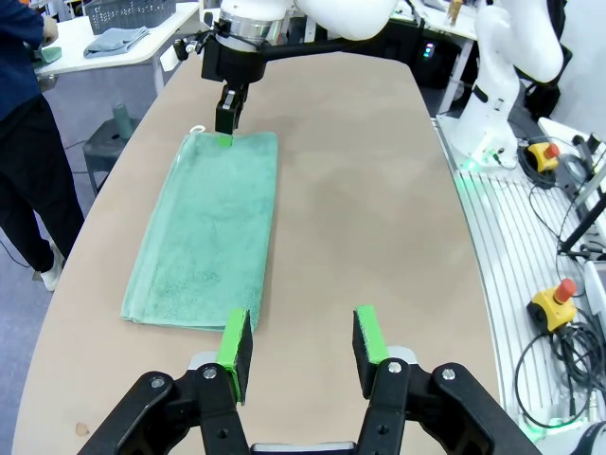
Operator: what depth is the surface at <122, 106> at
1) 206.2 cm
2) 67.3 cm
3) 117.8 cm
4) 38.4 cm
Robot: 3) 117.8 cm
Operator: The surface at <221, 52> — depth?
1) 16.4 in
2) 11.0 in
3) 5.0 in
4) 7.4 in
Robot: 1) 16.4 in
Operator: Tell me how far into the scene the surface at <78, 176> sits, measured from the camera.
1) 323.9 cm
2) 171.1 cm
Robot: 2) 171.1 cm
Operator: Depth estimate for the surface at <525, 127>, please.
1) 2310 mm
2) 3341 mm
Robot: 1) 2310 mm
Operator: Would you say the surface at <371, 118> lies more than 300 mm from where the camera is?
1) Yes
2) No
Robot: 1) Yes
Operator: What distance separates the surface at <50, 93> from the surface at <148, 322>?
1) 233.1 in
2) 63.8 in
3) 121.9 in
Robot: 3) 121.9 in
